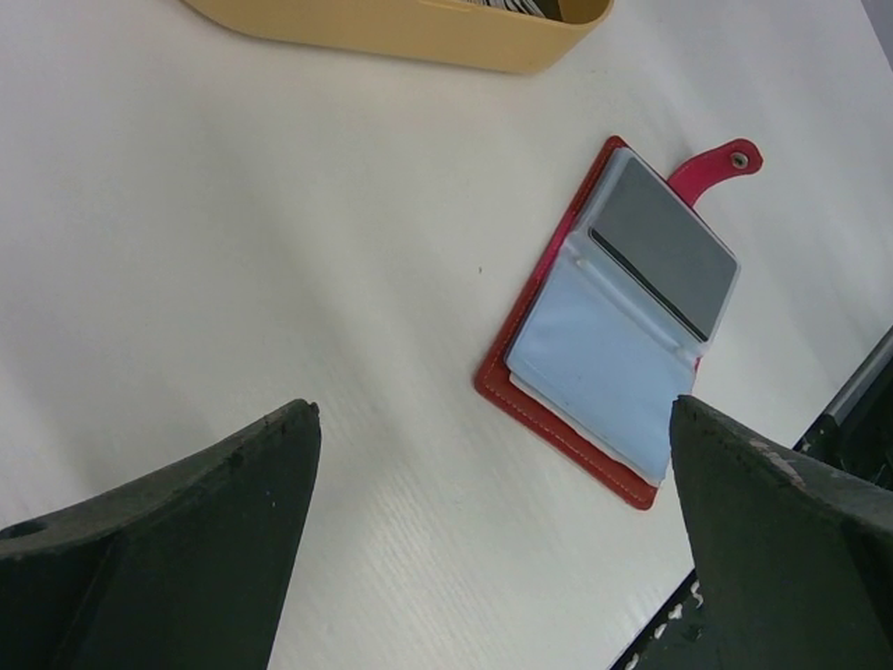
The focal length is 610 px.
lateral correction for the red card holder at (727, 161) ... Right
the red card holder forward offset from the gripper tips along the gripper's axis ... 189 mm
